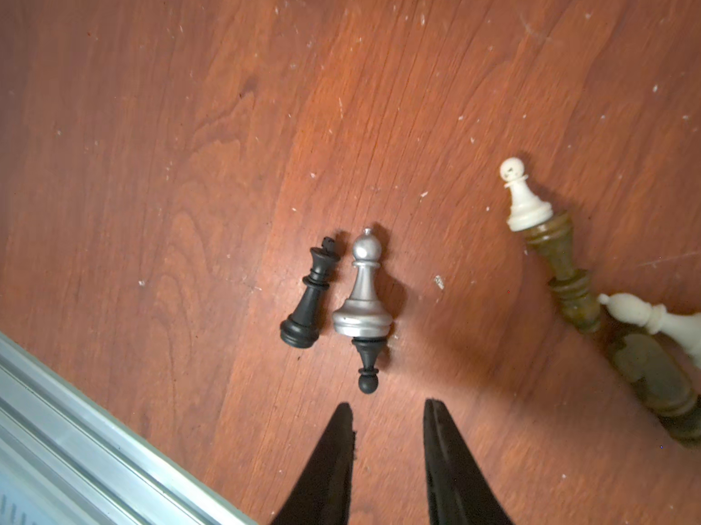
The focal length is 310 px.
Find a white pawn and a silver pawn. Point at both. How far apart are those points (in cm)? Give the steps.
White pawn: pixel (530, 211), depth ~ 10.9 cm
Silver pawn: pixel (363, 321), depth ~ 12.4 cm
Difference in the image plane ~ 7.3 cm
Depth difference = 12.4 - 10.9 = 1.5 cm
Distance = sqrt(difference in the image plane**2 + depth difference**2) = sqrt(7.3**2 + 1.5**2) = 7.5 cm
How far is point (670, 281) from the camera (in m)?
0.110
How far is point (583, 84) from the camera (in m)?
0.112
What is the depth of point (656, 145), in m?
0.108
